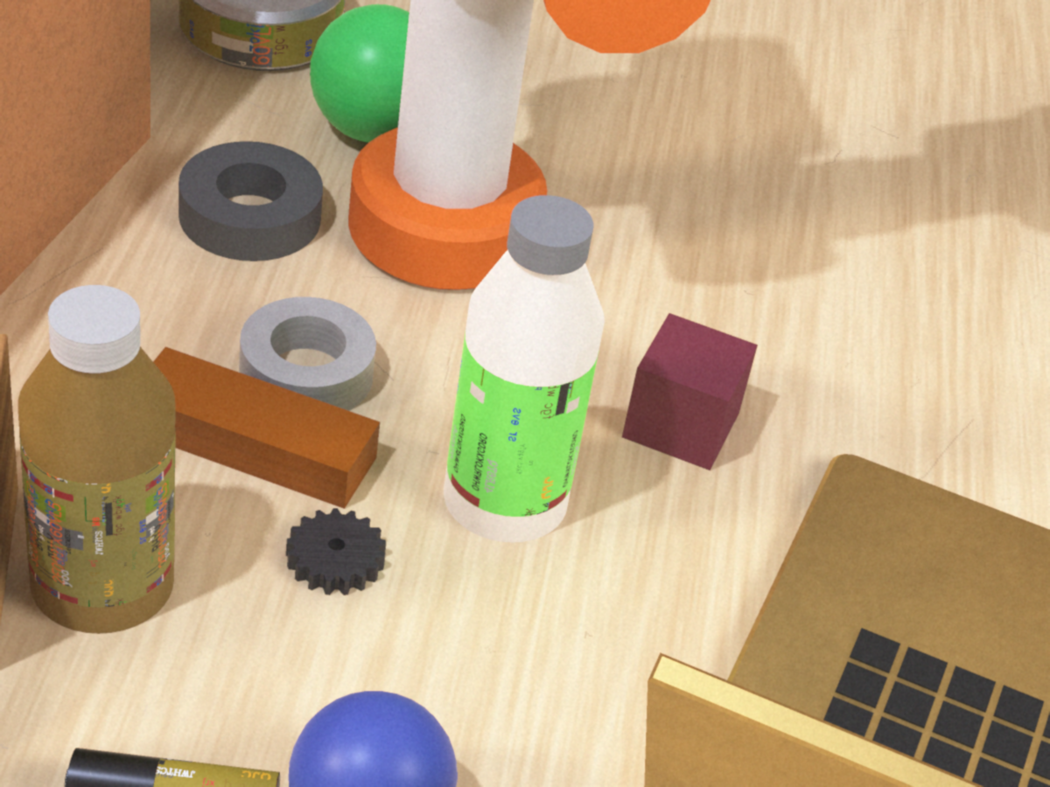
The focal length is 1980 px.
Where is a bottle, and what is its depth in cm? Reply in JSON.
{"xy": [98, 468], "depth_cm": 67.2}
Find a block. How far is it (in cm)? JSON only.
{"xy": [689, 391], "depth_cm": 81.2}
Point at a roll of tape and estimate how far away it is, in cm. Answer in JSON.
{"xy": [316, 333], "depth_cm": 85.3}
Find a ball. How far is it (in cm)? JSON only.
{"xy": [361, 70], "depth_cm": 92.7}
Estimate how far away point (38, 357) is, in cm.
83.4
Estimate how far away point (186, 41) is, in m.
1.02
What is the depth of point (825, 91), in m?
1.06
